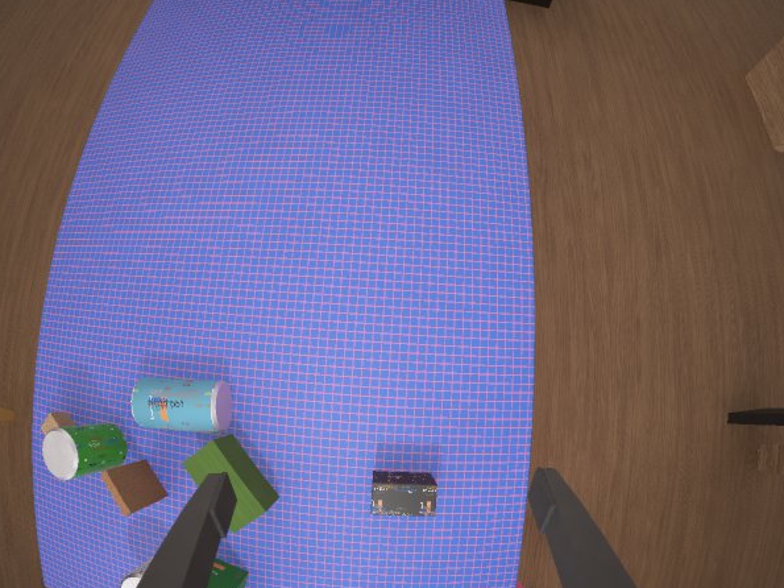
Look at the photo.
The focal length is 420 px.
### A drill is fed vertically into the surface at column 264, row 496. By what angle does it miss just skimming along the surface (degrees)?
1

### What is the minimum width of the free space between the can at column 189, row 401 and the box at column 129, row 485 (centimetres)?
5.4

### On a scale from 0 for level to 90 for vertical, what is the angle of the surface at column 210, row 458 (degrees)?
0

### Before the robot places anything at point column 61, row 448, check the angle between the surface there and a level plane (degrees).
0

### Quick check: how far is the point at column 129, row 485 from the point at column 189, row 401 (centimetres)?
14.3

